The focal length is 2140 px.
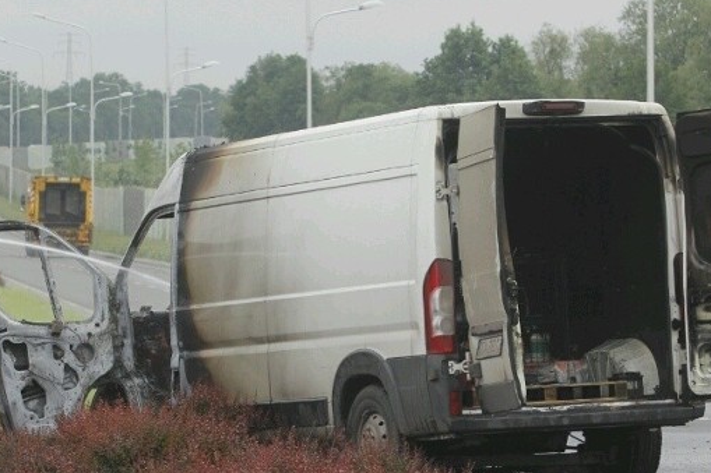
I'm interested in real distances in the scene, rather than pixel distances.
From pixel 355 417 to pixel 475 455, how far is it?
838mm

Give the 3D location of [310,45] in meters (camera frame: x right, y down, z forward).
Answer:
(-1.19, -5.10, 57.15)

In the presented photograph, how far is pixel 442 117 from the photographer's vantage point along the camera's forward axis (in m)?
11.9

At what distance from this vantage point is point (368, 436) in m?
12.6

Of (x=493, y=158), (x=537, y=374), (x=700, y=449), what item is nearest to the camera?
(x=493, y=158)

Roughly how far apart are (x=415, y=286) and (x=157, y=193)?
167 inches

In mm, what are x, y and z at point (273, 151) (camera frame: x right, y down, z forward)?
(-533, -551, 13841)

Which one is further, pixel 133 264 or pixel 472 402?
pixel 133 264

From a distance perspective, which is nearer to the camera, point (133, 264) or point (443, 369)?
point (443, 369)

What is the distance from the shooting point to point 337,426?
12958 mm

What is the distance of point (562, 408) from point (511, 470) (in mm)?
1408

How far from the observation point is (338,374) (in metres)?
12.8

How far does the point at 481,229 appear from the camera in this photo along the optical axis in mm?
11389

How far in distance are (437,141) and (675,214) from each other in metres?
1.62

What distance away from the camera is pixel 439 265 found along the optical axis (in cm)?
1180

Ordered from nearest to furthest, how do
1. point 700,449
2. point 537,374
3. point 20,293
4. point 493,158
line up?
point 493,158
point 537,374
point 700,449
point 20,293

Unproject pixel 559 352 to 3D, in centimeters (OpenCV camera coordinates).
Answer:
(132, 75, 1387)

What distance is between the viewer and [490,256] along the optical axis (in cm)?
1130

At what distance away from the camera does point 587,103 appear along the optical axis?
41.1 ft

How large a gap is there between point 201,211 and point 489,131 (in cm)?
400

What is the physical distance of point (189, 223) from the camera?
14.9 m

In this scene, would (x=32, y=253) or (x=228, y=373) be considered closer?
(x=228, y=373)

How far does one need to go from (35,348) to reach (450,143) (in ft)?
12.3
